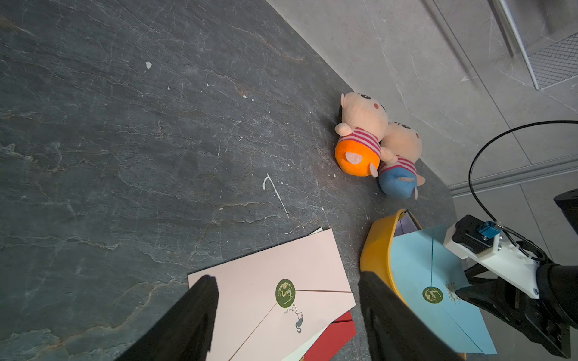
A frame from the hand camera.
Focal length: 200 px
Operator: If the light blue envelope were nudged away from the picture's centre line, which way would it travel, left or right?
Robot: Right
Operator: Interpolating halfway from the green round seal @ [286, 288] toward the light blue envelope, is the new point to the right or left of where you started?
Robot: Right
